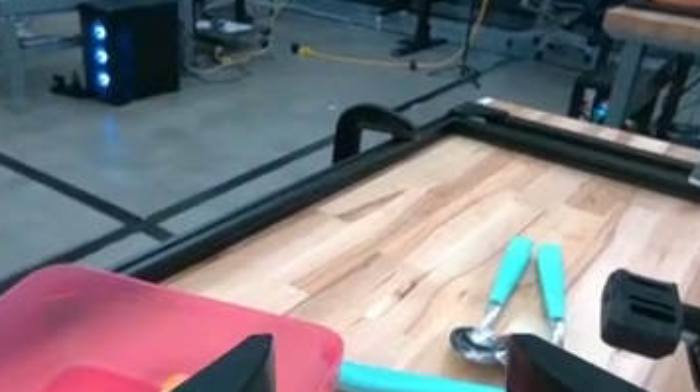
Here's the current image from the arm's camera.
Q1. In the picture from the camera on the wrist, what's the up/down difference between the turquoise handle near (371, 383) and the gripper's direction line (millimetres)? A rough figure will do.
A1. Offset is 152 millimetres down.

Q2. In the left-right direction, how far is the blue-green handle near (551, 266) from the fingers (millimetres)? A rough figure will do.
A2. It comes to 167 millimetres to the right.

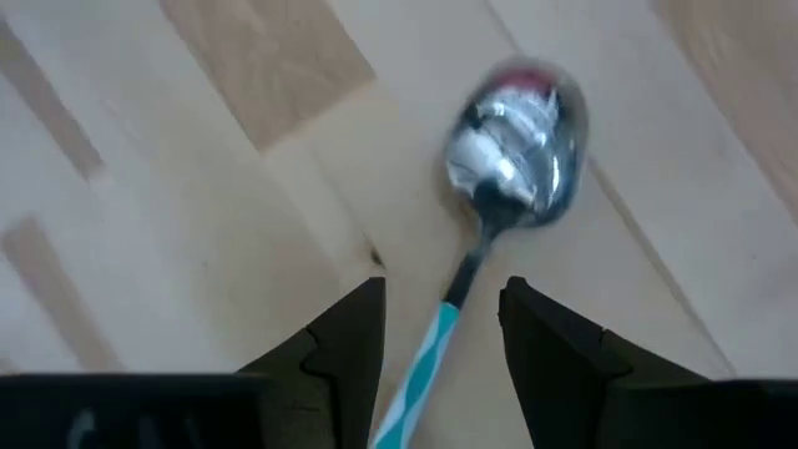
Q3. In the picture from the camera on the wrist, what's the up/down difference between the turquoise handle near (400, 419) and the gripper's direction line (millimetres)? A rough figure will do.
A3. Offset is 42 millimetres down.

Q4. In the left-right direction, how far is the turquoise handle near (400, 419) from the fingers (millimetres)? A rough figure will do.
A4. It comes to 11 millimetres to the left.

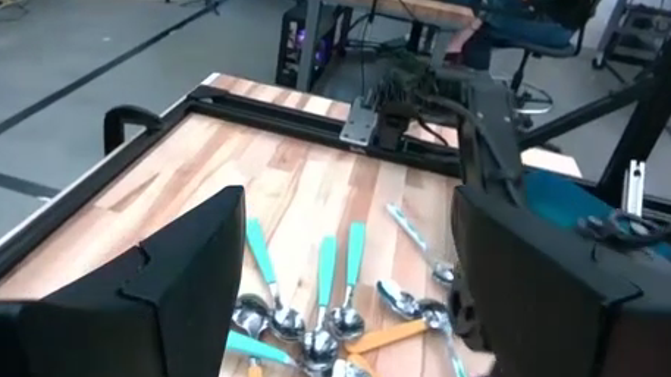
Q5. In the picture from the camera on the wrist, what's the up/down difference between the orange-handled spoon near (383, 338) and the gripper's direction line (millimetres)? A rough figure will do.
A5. Offset is 327 millimetres down.

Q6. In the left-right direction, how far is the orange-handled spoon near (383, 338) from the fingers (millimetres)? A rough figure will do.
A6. It comes to 71 millimetres to the right.

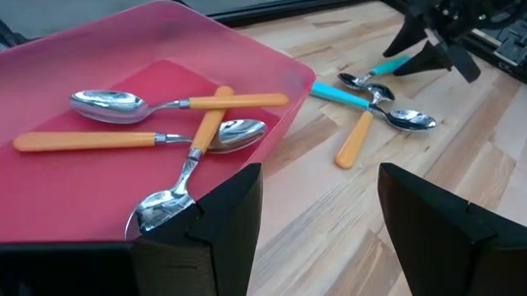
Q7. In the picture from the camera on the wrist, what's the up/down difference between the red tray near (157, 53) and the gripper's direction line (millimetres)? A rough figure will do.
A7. Offset is 7 millimetres up.

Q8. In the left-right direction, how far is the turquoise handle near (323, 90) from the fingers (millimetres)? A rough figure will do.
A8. It comes to 29 millimetres to the right.

